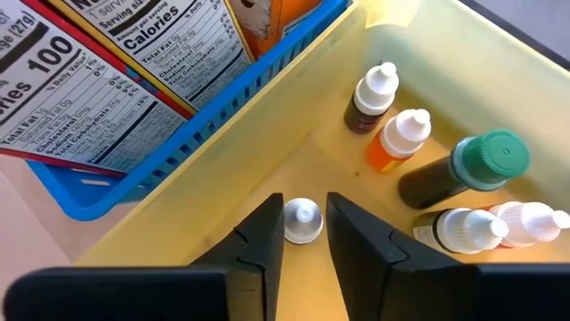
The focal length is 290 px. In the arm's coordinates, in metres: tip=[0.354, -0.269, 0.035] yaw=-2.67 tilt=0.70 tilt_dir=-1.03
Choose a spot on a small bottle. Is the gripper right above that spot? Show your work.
Small bottle: pixel (302, 220)
Where the gripper would land: (310, 208)
Error right in the image ≈ -0.004 m
Error up in the image ≈ -0.005 m
Image right, in the arm's axes = (cos(yaw), sin(yaw)) = (cos(-2.67), sin(-2.67)) = (-0.891, -0.454)
Image up, in the arm's axes = (-sin(yaw), cos(yaw)) = (0.454, -0.891)
Move = error right · image right + error up · image up = -0.004 · (-0.891, -0.454) + (-0.005) · (0.454, -0.891) = (0.001, 0.006) m
Goal = tip + move = (0.354, -0.269) + (0.001, 0.006) = (0.355, -0.263) m
Length of the move = √(0.001² + 0.006²) = 0.006 m
Lined up (within 0.02 m)? 0.006 < 0.02, so yes
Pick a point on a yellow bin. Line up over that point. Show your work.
Yellow bin: pixel (267, 168)
Where the gripper would land: (310, 208)
Error right in the image ≈ -0.020 m
Error up in the image ≈ 0.025 m
Image right, in the arm's axes = (cos(yaw), sin(yaw)) = (cos(-2.67), sin(-2.67)) = (-0.891, -0.454)
Image up, in the arm's axes = (-sin(yaw), cos(yaw)) = (0.454, -0.891)
Move = error right · image right + error up · image up = -0.020 · (-0.891, -0.454) + 0.025 · (0.454, -0.891) = (0.029, -0.013) m
Goal = tip + move = (0.354, -0.269) + (0.029, -0.013) = (0.383, -0.282) m
Length of the move = √(0.029² + (-0.013)²) = 0.032 m
Lined up before moving (within 0.02 m)? 0.032 ≥ 0.02, so no
